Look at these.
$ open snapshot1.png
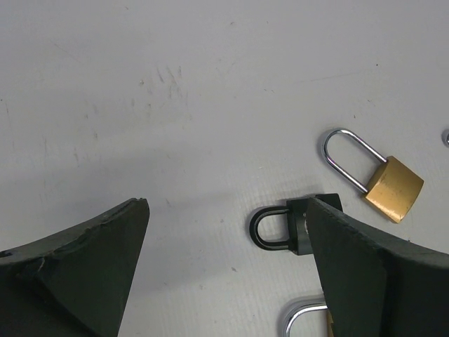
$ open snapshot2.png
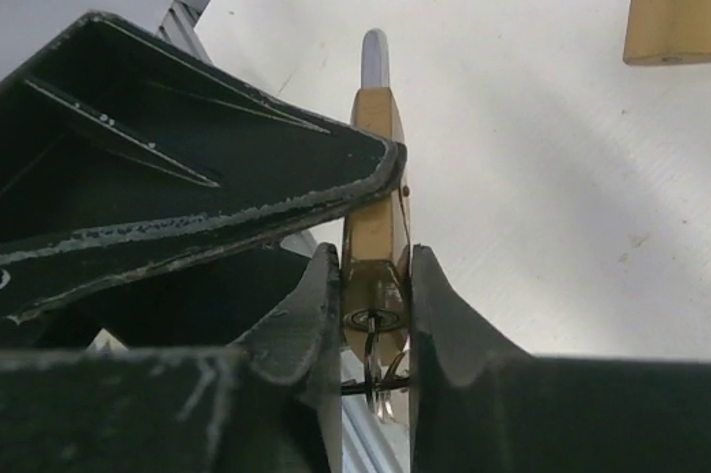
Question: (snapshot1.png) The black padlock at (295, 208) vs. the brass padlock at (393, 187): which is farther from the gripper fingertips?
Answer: brass padlock

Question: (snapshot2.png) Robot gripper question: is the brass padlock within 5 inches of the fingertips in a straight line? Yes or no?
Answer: No

